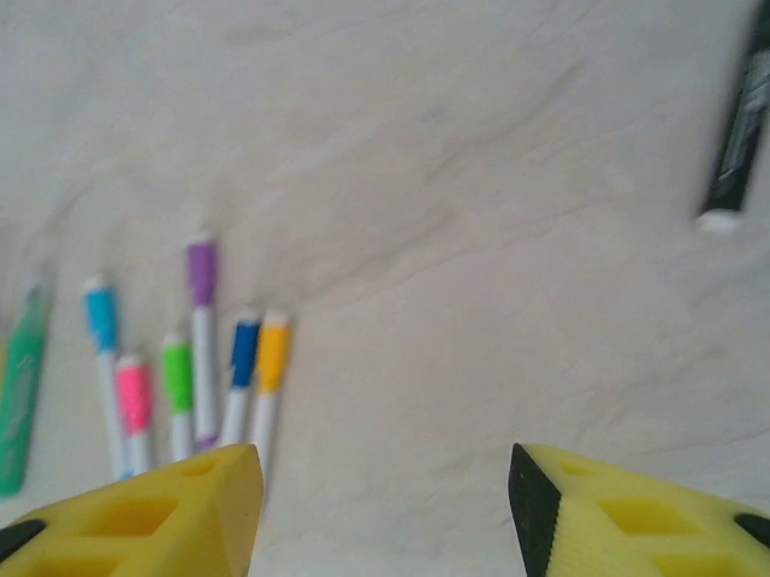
Q1. Hey, if someone wanted to slide the pink cap at (134,393) so it lines up with the gripper, would they push it right or left in the photo?
A1. right

Q2. Comparing the light blue cap at (99,315) with the purple cap at (200,271), which one lies closer to the fingertips of the gripper?
A2. purple cap

Q3. Which lies at a smaller distance from the gripper's fingertips, the green cap at (178,374) or the orange-yellow cap at (273,352)?
A3. orange-yellow cap

Q4. Holding the camera still, in which sideways direction must the dark blue cap at (244,350) be moved to be centred in the image?
A4. right

